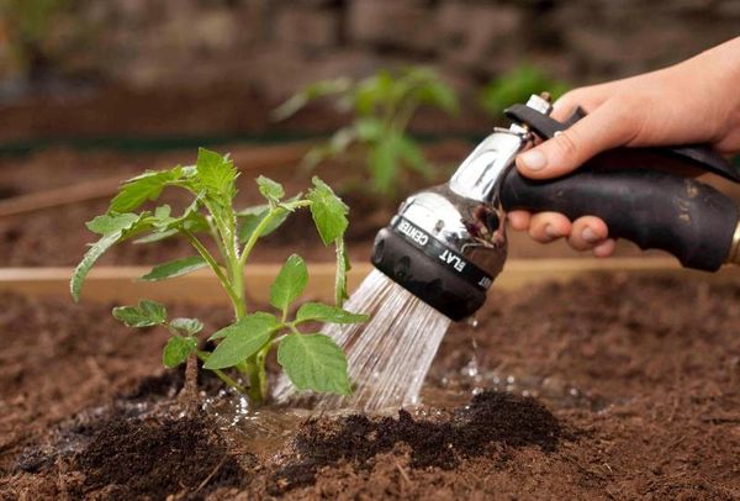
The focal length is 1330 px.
farther of the nozzle spray head @ <454, 230> and the surface at <191, 299> = surface at <191, 299>
the black rubber grip @ <639, 209> distance to camera (centimeters) = 67
the surface at <592, 336> distance from viewpoint (centimeters) = 84
3D distance between the black rubber grip @ <639, 209> and the nozzle spray head @ <454, 230> (centimeters) = 10
3D distance between the surface at <428, 230> and the surface at <592, 336> (centimeters) = 24
distance between the surface at <191, 299> and the surface at <148, 341> (centimeters) = 8
the surface at <428, 230> z distance from camera (centimeters) = 64
